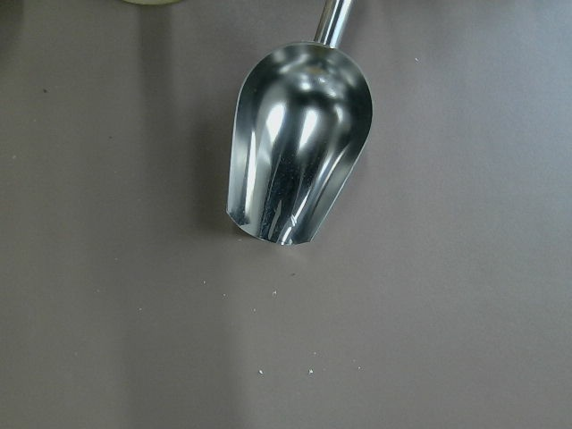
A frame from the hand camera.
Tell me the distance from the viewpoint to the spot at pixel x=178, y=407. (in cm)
32.5 cm or so.

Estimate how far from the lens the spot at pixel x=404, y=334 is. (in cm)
Looks like 32.9 cm.

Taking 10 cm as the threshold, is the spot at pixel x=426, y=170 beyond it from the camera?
yes

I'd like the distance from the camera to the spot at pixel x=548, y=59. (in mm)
336 mm or so.

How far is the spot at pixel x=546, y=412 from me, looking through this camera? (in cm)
Close to 32.8 cm.

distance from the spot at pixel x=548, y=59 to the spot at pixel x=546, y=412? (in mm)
I'd say 285 mm.

